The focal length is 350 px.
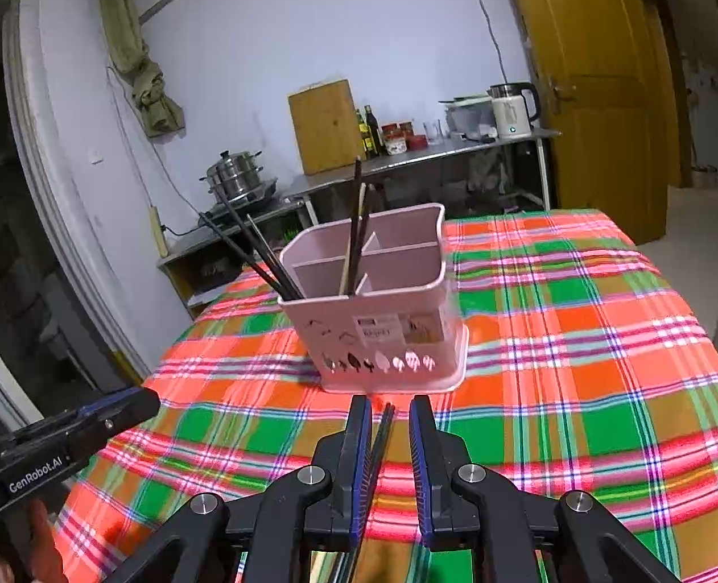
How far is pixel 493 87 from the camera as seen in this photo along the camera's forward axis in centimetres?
118.5

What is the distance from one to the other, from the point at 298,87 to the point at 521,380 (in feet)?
5.700

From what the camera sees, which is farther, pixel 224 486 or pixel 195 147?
pixel 195 147

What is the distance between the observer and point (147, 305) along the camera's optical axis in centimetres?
132.6

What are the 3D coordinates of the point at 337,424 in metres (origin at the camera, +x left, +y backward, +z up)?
(0.021, -0.300, -0.119)

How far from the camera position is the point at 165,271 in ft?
4.765

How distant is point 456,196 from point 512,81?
29.35 inches

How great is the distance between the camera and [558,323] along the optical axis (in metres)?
0.311

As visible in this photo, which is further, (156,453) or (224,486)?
(156,453)

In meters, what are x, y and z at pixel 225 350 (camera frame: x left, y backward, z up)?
(0.193, -0.475, -0.081)

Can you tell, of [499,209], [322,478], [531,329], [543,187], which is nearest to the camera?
[322,478]

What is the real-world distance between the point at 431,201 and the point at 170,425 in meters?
1.573

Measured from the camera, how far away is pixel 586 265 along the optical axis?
0.368 m

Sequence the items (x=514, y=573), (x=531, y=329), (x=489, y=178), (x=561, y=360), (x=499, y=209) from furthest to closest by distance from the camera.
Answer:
1. (x=489, y=178)
2. (x=499, y=209)
3. (x=531, y=329)
4. (x=561, y=360)
5. (x=514, y=573)

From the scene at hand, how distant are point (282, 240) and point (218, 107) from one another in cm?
87.0

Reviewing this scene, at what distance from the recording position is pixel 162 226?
1430 millimetres

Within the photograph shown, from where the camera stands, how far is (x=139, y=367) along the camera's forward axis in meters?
1.306

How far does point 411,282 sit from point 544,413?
0.515ft

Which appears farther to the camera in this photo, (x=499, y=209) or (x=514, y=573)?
(x=499, y=209)

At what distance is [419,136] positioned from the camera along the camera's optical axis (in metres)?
1.552

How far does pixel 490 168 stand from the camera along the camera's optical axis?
1.592 metres

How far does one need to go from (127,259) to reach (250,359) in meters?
1.174

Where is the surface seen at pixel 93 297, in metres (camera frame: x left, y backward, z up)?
(1.089, -1.130, 0.000)
